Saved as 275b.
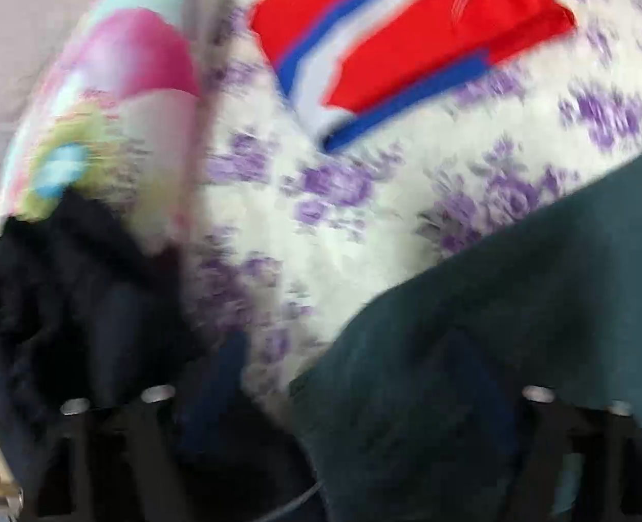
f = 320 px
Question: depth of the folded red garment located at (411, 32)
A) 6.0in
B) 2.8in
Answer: A) 6.0in

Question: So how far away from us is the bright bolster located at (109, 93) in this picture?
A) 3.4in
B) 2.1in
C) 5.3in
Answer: C) 5.3in

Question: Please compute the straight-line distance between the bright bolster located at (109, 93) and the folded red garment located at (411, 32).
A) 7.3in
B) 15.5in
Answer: A) 7.3in

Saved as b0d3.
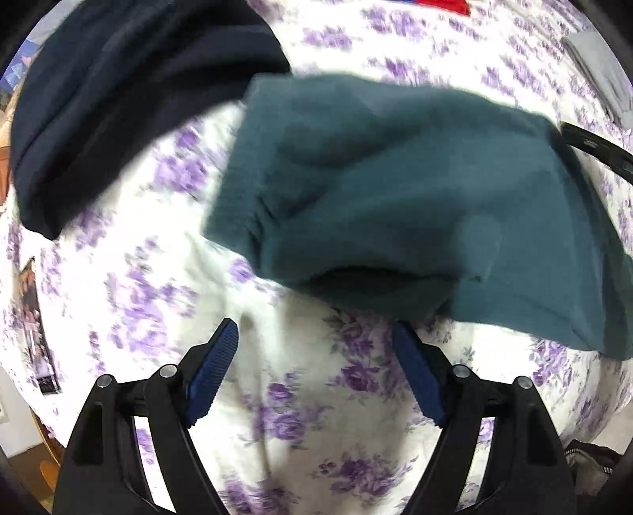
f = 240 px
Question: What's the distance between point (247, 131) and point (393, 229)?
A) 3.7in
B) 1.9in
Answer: A) 3.7in

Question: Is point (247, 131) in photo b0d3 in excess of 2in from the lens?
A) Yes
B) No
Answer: A) Yes

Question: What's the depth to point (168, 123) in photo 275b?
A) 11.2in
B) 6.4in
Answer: B) 6.4in

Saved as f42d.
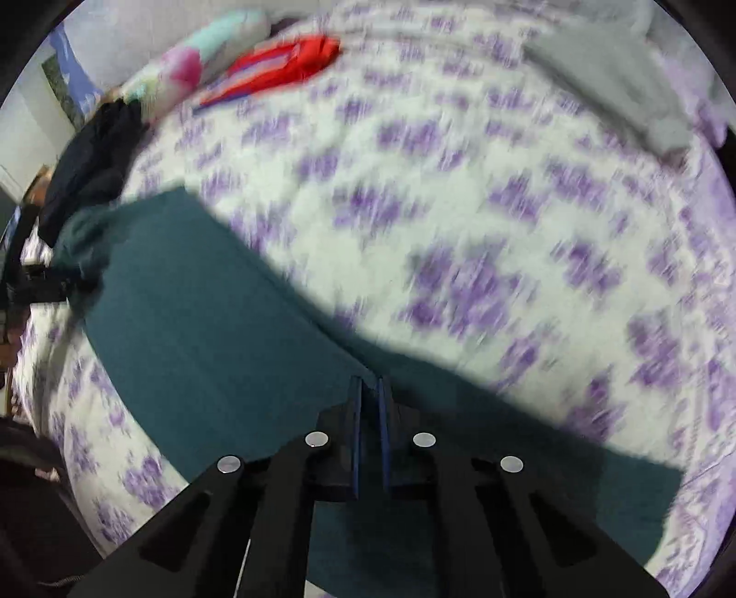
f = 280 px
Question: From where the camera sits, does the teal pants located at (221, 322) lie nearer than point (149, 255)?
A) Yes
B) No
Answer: A) Yes

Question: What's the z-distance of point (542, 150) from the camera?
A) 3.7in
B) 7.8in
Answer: B) 7.8in

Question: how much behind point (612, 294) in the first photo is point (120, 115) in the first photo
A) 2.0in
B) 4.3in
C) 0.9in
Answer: A) 2.0in

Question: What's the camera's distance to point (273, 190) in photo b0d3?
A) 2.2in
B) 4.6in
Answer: B) 4.6in

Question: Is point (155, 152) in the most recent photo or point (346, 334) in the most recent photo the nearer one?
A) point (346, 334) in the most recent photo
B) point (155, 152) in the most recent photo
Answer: A) point (346, 334) in the most recent photo

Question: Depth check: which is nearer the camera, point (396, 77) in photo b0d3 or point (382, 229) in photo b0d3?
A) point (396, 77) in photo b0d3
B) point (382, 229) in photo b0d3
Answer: B) point (382, 229) in photo b0d3

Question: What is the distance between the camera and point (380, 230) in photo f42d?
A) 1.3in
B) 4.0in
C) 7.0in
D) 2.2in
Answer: C) 7.0in

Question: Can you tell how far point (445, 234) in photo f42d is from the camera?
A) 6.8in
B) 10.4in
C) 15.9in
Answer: A) 6.8in

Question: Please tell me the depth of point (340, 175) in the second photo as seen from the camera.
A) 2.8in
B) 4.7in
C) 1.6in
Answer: B) 4.7in

